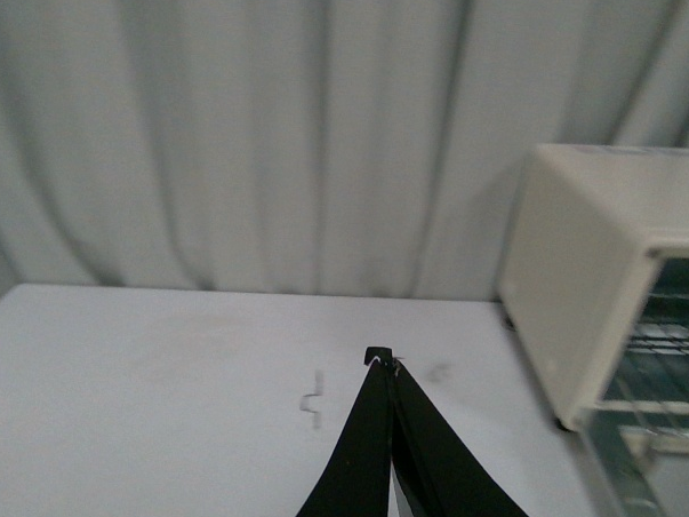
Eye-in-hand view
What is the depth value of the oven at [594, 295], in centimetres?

33.1 cm

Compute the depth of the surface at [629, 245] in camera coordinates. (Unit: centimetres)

29.6 cm

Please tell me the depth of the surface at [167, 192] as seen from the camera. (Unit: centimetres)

49.2 cm

